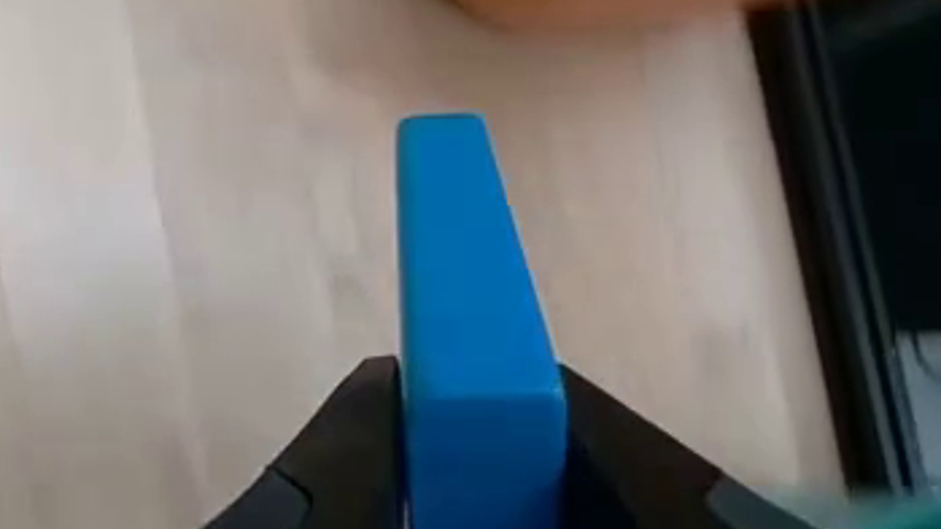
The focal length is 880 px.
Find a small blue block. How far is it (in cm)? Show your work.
Pixel: (481, 381)
Edge pixels: (402, 352), (550, 348)
Apparent span = √((550 − 402)² + (352 − 348)²) = 148 px
True span ≈ 1.4 cm
Depth = focal length × true span / apparent span = 880 × 1.4 / 148 = 8.3 cm
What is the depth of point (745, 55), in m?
0.361
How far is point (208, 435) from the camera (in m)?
0.252
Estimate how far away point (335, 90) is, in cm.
28.4
